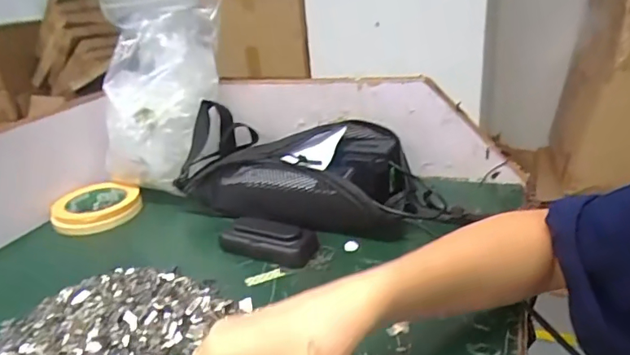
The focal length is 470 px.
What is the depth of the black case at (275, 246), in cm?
50.8
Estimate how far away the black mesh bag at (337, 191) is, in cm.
57.3
